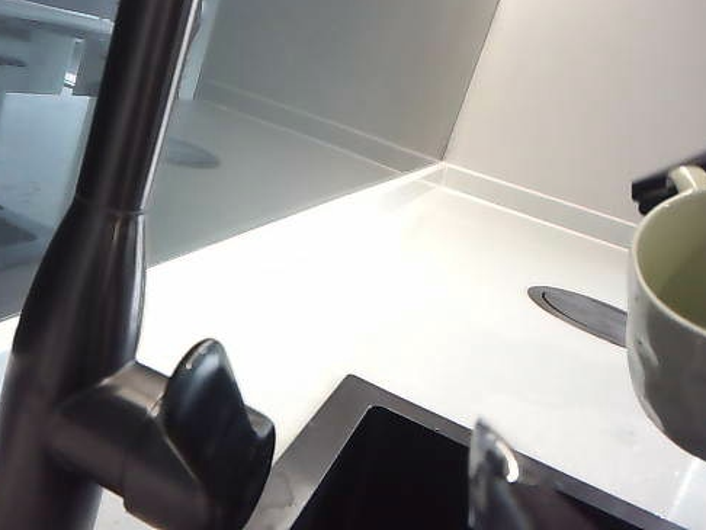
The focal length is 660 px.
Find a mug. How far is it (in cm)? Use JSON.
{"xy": [676, 323], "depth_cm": 26.1}
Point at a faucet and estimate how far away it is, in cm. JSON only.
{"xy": [92, 420], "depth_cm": 20.8}
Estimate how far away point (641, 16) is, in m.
1.186
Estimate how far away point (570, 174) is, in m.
1.252
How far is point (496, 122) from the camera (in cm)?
130.1
